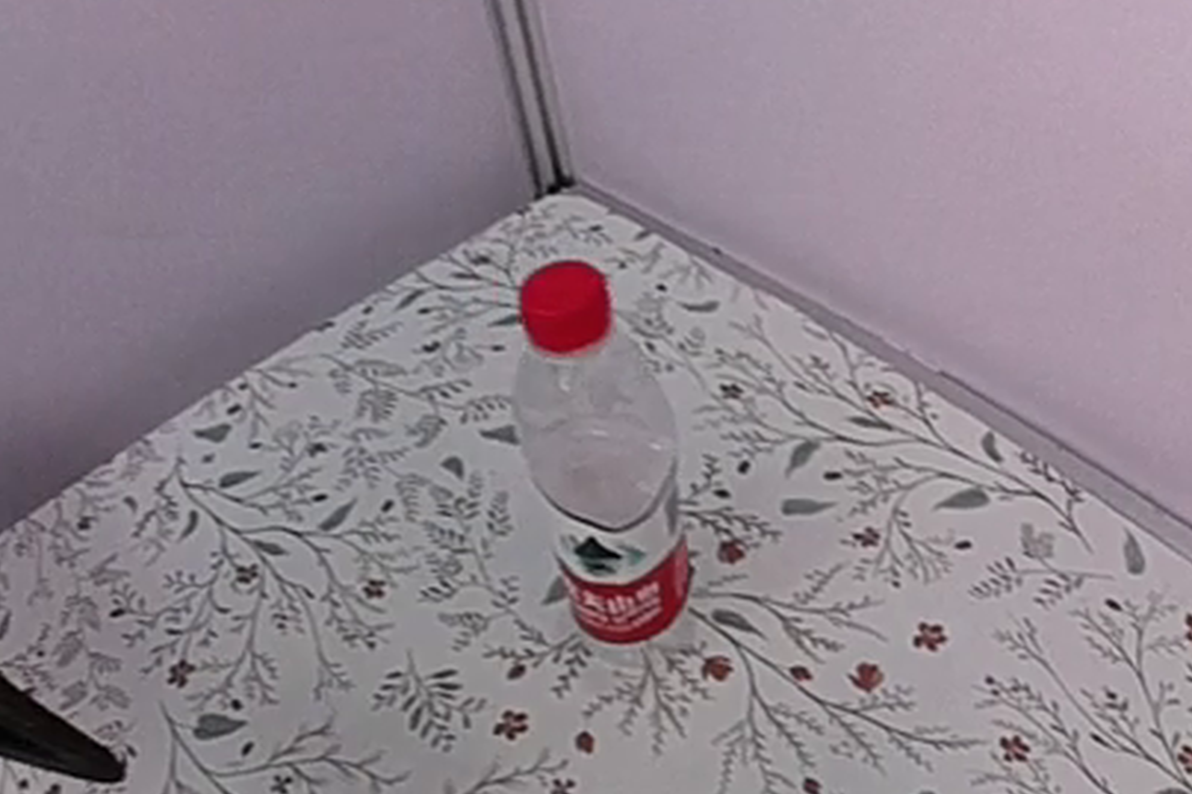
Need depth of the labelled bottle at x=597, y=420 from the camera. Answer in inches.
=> 14.8
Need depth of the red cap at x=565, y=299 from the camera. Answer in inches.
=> 13.5
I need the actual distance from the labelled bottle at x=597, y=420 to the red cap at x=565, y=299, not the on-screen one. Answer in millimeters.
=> 53
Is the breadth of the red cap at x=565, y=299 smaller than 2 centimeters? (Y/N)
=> N.
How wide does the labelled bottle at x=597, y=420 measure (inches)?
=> 2.3
